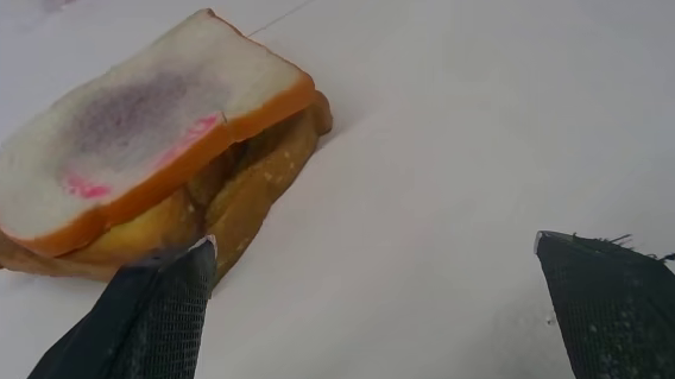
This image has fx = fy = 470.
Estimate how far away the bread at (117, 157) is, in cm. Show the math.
Physical size ≈ 12.9 cm
Endpoints: (7, 237), (268, 50)
Size in the image = √((268 - 7)² + (237 - 50)²) = 321 px
Distance from the camera = focal length · physical size / size in the image = 470 · 12.9 / 321 = 18.9 cm
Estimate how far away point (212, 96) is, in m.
0.197
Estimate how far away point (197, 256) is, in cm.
9.3
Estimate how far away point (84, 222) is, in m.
0.173
